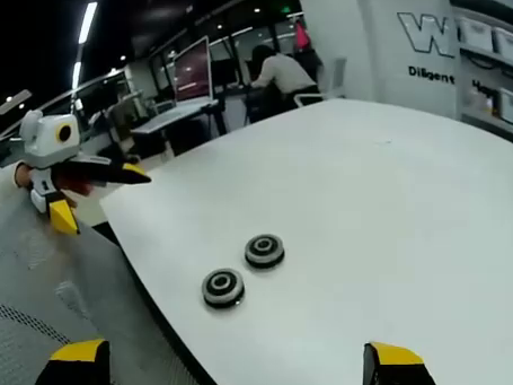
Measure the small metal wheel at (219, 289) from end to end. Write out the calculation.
True size ≈ 4.1 cm
Edge pixels: (202, 289), (244, 289)
Size in pixels = 244 - 202 = 42 px
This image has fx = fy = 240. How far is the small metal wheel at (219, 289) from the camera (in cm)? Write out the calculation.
Distance from the camera = focal length × true size / size in pixels = 240 × 4.1 / 42 = 23.4 cm
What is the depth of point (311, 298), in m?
0.213
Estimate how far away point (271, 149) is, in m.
0.546
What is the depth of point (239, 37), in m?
3.138
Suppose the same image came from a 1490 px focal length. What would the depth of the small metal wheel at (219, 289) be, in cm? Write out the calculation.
Distance from the camera = focal length × true size / size in pixels = 1490 × 4.1 / 42 = 145.5 cm
